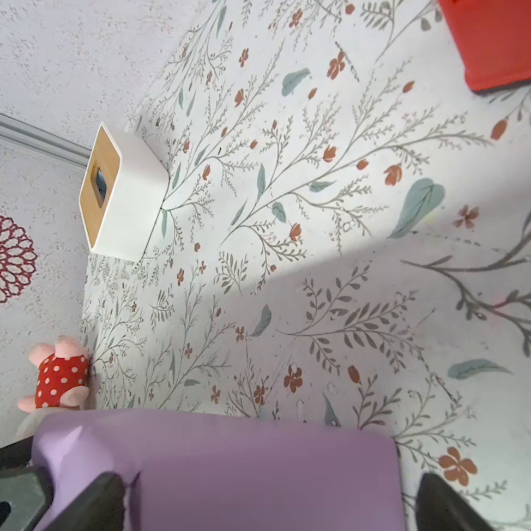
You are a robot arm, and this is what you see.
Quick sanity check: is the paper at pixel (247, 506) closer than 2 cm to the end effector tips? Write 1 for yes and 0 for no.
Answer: 0
